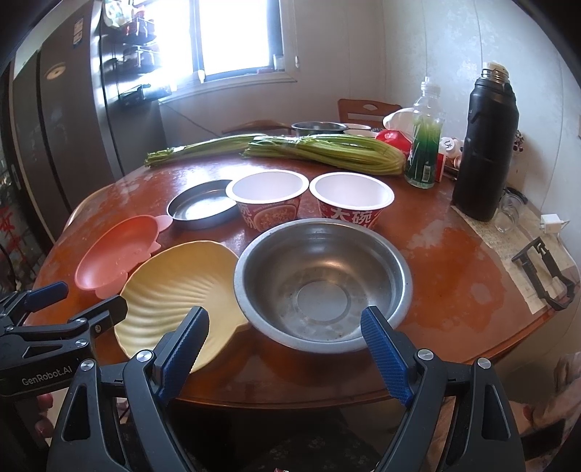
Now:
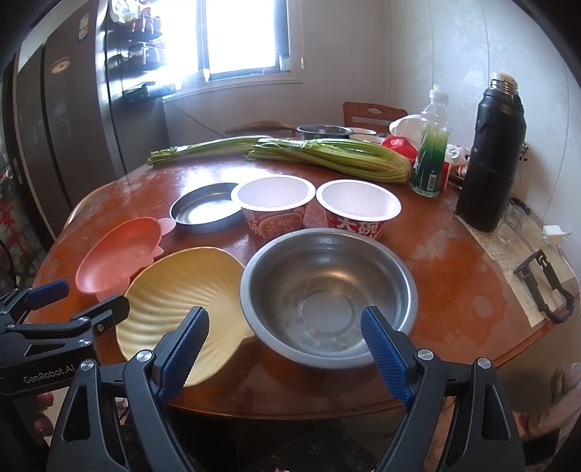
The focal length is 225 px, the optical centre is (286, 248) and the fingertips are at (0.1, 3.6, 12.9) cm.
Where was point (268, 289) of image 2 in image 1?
[263, 279]
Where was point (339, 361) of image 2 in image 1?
[334, 345]
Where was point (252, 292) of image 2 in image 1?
[246, 282]
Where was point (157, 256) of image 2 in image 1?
[154, 251]
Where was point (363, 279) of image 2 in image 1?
[357, 267]
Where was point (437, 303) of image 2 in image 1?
[433, 290]
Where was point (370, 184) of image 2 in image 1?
[363, 176]
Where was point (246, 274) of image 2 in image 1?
[239, 265]
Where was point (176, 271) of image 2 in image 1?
[173, 266]
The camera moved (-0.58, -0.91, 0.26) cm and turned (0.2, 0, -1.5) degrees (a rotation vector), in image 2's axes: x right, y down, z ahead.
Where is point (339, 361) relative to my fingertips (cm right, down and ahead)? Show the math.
In image 1: (334, 345)
Lens distortion: too large to triangulate
Estimated depth ≈ 12.5 cm
Right of the camera ≈ 3.3 cm
Down from the camera ≈ 7.0 cm
From the fingertips = (right, down, depth) - fingertips = (3.3, 7.0, 12.5) - (0.1, 3.6, 12.9) = (3.2, 3.4, -0.4) cm
Would closing now pinch that exact spot? no
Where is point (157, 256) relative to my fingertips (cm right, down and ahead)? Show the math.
In image 1: (154, 251)
Lens distortion: too large to triangulate
Estimated depth ≈ 23.2 cm
Right of the camera ≈ -15.1 cm
Down from the camera ≈ 0.9 cm
From the fingertips = (right, down, depth) - fingertips = (-15.1, 0.9, 23.2) - (0.1, 3.6, 12.9) = (-15.2, -2.7, 10.3) cm
Would closing now pinch that exact spot? no
